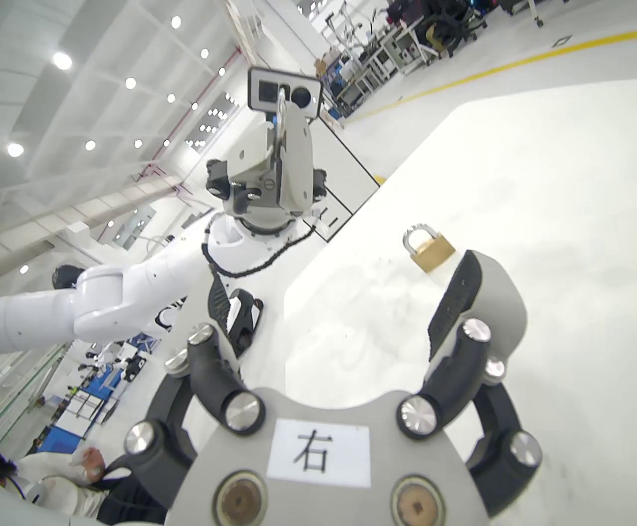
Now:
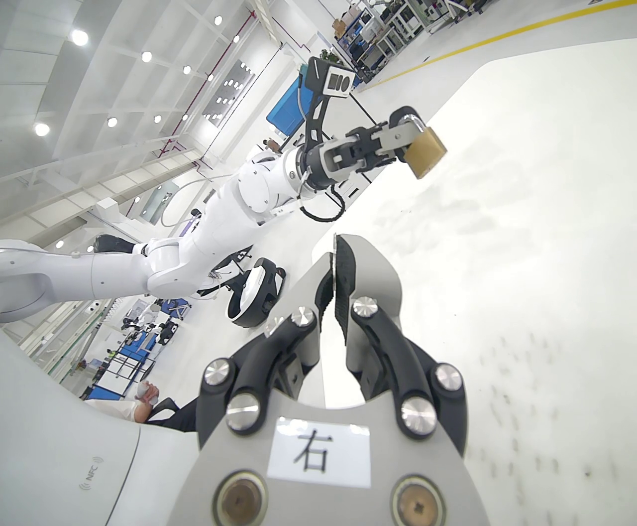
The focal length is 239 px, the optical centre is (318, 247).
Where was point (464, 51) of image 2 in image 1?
[436, 92]
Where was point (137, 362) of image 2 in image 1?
[100, 401]
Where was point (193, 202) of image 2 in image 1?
[170, 227]
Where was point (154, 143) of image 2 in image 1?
[133, 167]
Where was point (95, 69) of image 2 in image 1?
[76, 93]
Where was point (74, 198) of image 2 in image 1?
[43, 222]
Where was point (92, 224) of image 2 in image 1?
[60, 249]
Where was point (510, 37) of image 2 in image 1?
[478, 79]
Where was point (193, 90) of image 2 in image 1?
[176, 118]
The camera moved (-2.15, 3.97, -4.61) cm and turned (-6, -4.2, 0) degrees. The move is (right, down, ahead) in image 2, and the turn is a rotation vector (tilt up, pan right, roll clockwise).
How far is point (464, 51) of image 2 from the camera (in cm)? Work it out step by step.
Same point in image 1: (436, 92)
Lens distortion: too large to triangulate
Estimated depth ≈ 237.8 cm
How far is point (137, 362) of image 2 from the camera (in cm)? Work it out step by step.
Same point in image 1: (100, 401)
Lens distortion: too large to triangulate
Estimated depth ≈ 422.2 cm
